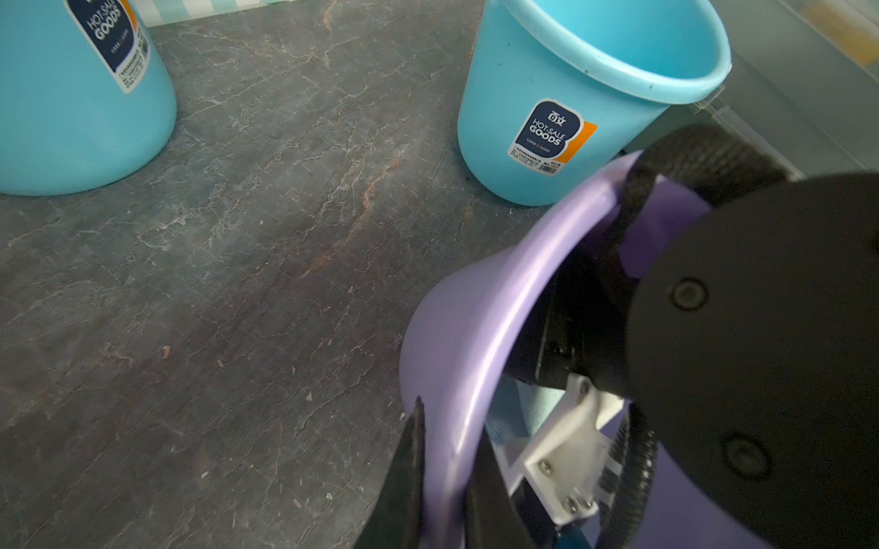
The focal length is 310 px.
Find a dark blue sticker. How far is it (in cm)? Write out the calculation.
Position in the image: (550, 128)
Opposite edges: (535, 154), (563, 107)
Size in pixels = √((563 - 535)² + (154 - 107)²) = 55 px
Real size ≈ 4.4 cm
Distance = focal length × real size / size in pixels = 310 × 4.4 / 55 = 24.8 cm
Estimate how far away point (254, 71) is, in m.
0.359
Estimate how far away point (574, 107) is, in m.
0.235
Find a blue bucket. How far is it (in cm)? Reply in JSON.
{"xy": [581, 67], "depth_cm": 19.8}
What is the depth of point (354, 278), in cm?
29.1
